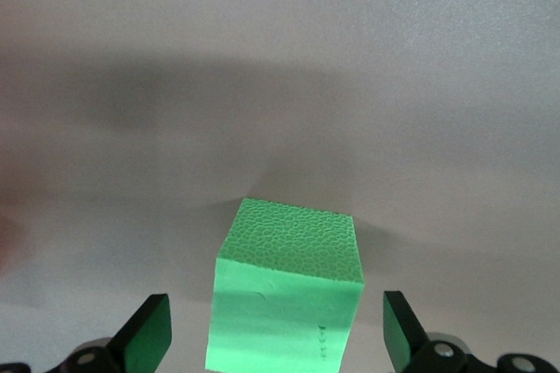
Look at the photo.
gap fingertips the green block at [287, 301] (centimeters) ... 2.0
